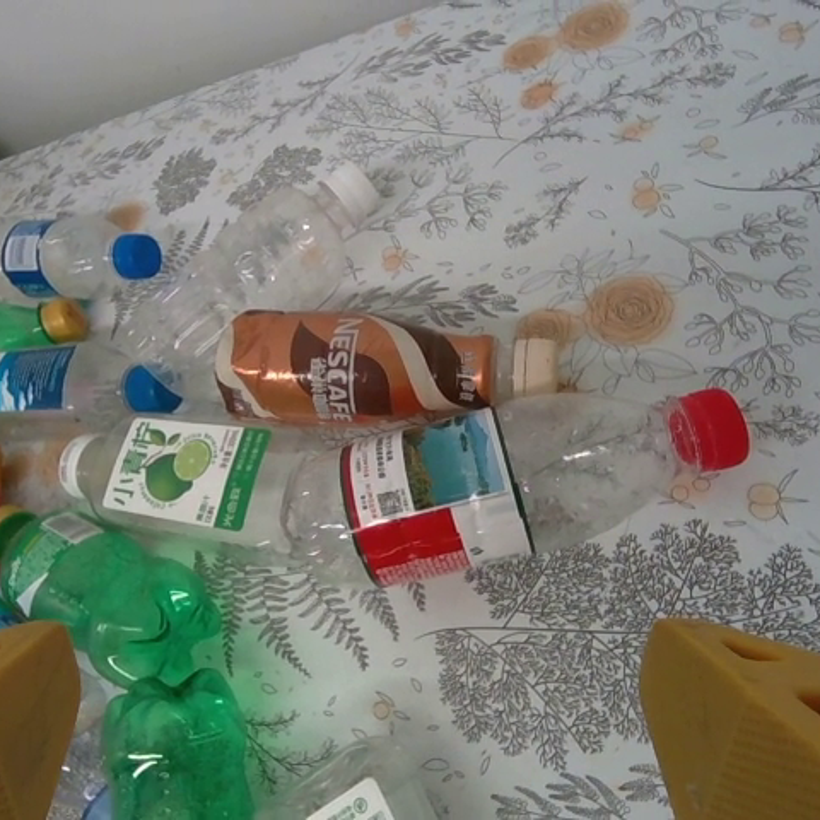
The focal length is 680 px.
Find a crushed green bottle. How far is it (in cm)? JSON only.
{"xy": [173, 738], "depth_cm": 27.9}
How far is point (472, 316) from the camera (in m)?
0.36
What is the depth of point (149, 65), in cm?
60.2
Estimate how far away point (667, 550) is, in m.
0.27
